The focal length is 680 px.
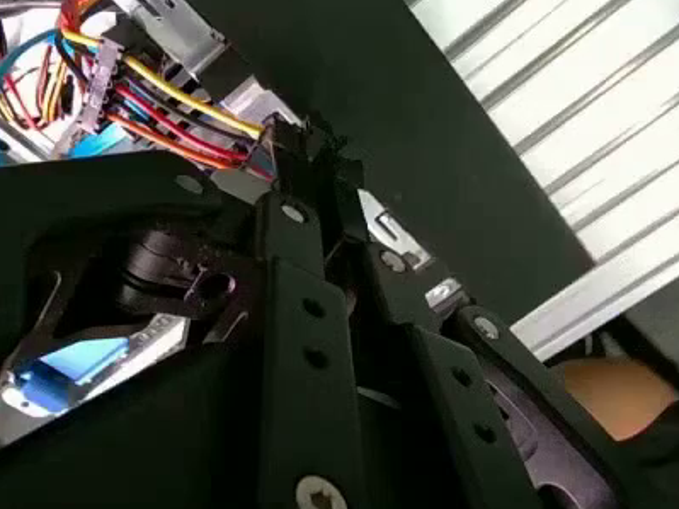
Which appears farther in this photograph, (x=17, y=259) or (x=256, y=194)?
(x=256, y=194)

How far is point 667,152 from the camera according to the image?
0.42m

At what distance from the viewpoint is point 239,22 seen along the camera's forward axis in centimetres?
14.8

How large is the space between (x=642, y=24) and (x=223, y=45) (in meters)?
0.29

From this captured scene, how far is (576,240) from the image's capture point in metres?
0.21

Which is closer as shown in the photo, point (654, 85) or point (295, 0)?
point (295, 0)

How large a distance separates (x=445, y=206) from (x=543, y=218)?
0.03 m

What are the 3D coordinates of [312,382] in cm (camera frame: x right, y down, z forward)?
(-0.3, 1.5, 7.9)

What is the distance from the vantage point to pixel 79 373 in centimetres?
22.2

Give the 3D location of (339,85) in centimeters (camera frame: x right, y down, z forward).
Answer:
(0.0, -4.1, 16.3)

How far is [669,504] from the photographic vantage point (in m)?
0.10

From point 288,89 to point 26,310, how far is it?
0.10 meters

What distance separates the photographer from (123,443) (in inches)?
2.65

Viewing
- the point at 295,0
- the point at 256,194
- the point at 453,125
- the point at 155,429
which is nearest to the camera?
the point at 155,429

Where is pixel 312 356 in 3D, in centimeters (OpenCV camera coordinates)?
(-0.4, 1.3, 8.5)

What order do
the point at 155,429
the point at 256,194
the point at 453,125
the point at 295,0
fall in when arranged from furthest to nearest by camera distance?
the point at 453,125, the point at 295,0, the point at 256,194, the point at 155,429

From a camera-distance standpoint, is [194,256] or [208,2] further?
[208,2]

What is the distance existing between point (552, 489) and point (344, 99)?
3.86 inches

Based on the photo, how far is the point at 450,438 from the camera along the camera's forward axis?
8.5 centimetres

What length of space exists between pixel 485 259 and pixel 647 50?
23.9 centimetres

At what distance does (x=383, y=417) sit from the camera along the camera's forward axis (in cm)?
9.3

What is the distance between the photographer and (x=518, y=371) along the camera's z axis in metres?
0.12

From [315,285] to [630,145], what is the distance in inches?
14.56
